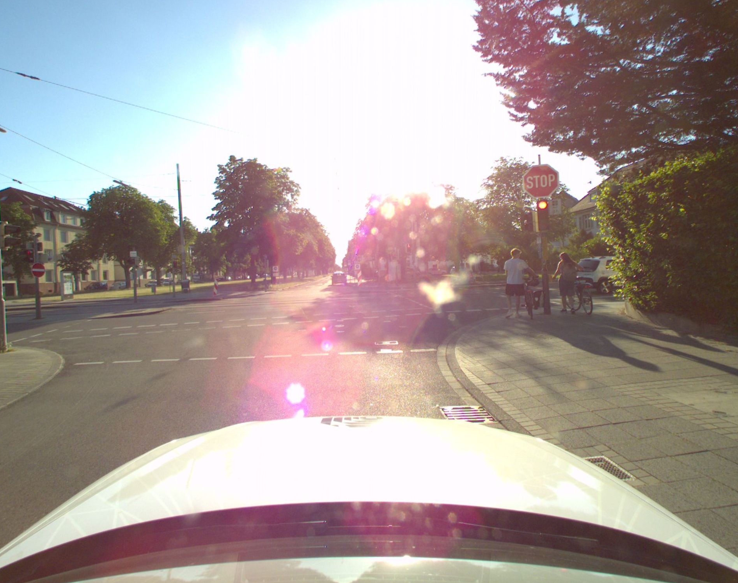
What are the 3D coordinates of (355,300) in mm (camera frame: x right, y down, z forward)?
(-700, 409, 17302)

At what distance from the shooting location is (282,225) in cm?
3769

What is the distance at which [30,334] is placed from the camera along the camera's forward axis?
10981mm

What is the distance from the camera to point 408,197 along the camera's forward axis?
37.8m

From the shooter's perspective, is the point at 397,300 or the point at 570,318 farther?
the point at 397,300

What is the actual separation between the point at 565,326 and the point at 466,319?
3.16 metres

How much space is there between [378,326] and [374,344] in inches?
92.9

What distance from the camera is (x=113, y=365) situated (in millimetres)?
6469

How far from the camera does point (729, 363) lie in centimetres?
508

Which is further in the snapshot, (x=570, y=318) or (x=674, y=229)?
(x=570, y=318)

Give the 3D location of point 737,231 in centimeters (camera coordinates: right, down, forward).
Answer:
(521, -86, 569)

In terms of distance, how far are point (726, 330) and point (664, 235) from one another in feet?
5.67

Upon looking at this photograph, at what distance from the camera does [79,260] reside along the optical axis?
45.9m

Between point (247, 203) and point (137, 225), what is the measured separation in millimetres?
28378

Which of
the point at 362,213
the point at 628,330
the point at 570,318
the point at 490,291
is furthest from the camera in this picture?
the point at 362,213

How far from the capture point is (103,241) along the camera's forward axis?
5258cm

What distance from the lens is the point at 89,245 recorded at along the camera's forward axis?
52994mm

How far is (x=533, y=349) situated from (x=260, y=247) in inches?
1446

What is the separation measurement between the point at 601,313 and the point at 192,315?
43.5 feet

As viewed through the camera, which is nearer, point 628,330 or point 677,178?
point 677,178

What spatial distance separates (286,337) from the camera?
9.02 m

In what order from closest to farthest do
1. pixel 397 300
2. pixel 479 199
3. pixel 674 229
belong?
1. pixel 674 229
2. pixel 397 300
3. pixel 479 199

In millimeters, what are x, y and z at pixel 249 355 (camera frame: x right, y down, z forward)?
(-2287, 1188, 7049)
